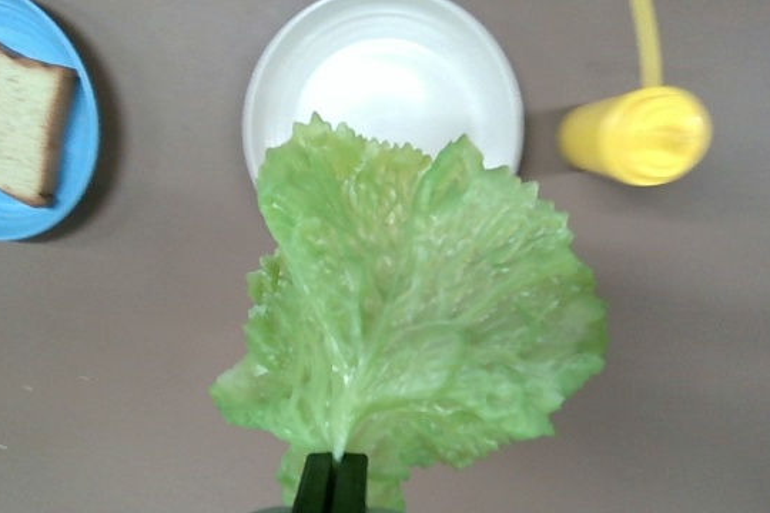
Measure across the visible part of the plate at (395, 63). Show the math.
True span ≈ 18.5 cm
Opposite edges: (249, 84), (513, 75)
Span in the image = √((513 − 249)² + (84 − 75)²) = 264 px
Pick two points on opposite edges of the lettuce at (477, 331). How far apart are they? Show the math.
True span ≈ 10.9 cm
Opposite edges: (255, 301), (604, 348)
Span in the image = √((604 − 255)² + (348 − 301)²) = 352 px
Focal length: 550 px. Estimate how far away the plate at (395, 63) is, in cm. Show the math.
Depth = focal length × true span / span in the image = 550 × 18.5 / 264 = 38.5 cm
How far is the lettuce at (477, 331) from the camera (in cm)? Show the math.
Depth = focal length × true span / span in the image = 550 × 10.9 / 352 = 17.0 cm
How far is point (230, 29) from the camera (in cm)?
41.4
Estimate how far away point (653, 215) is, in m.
0.409
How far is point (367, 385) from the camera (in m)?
0.160
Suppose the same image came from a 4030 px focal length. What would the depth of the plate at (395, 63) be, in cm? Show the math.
Depth = focal length × true span / span in the image = 4030 × 18.5 / 264 = 282.4 cm
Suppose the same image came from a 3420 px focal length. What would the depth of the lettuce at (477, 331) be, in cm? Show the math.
Depth = focal length × true span / span in the image = 3420 × 10.9 / 352 = 105.9 cm
